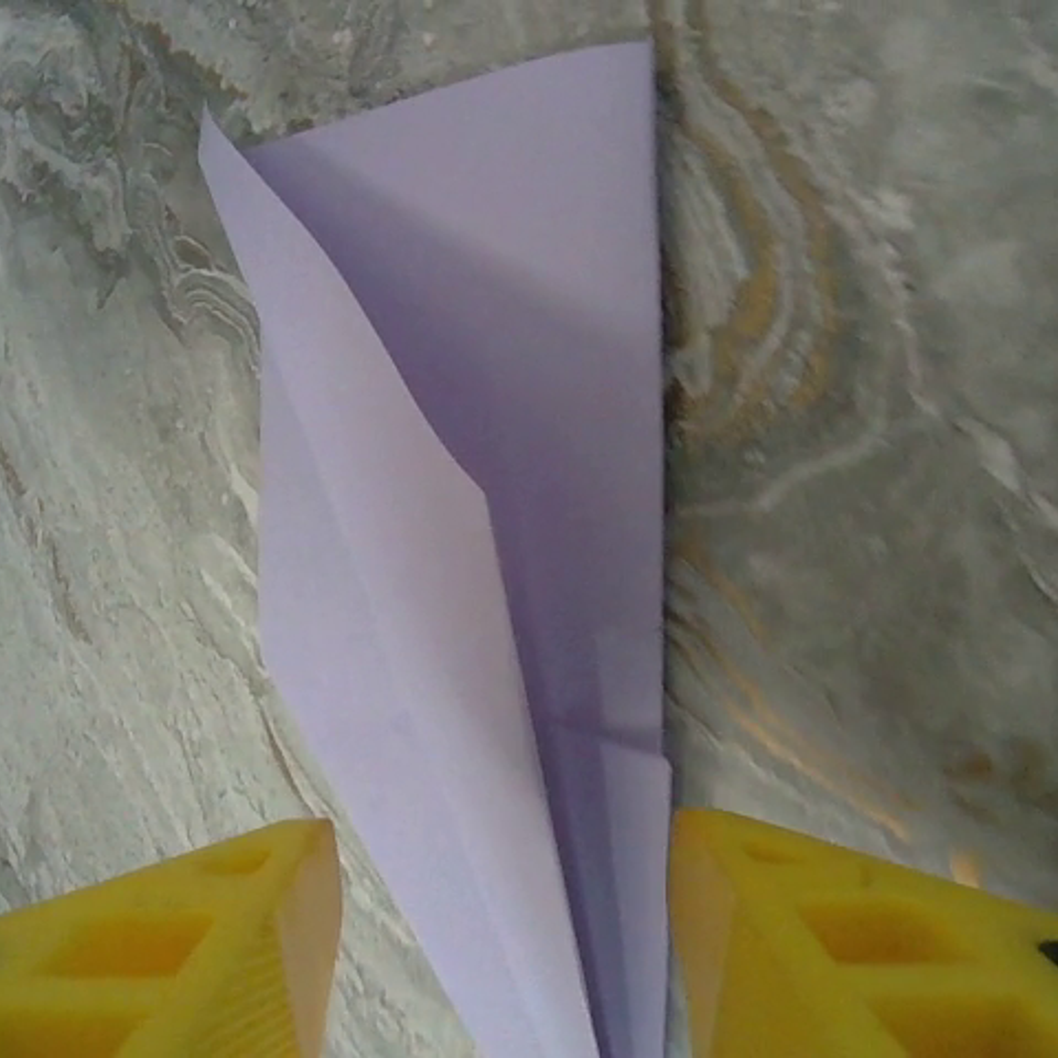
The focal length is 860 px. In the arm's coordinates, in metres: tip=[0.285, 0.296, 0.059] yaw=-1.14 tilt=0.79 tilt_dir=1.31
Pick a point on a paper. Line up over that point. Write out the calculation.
Paper: pixel (446, 252)
Where the gripper would land: (680, 775)
Error right in the picture ~ -0.040 m
Error up in the picture ~ 0.085 m
Picture right, in the arm's axes = (cos(yaw), sin(yaw)) = (cos(-1.14), sin(-1.14)) = (0.418, -0.909)
Picture up, in the arm's axes = (-sin(yaw), cos(yaw)) = (0.909, 0.418)
Move = error right * picture right + error up * picture up = -0.040 * (0.418, -0.909) + 0.085 * (0.909, 0.418) = (0.061, 0.072) m
New position = tip + move = (0.285, 0.296) + (0.061, 0.072) = (0.346, 0.368) m
Length of the move = sqrt(0.061**2 + 0.072**2) = 0.094 m
Lined up to begin with (within 0.02 m)? 0.094 >= 0.02, so no
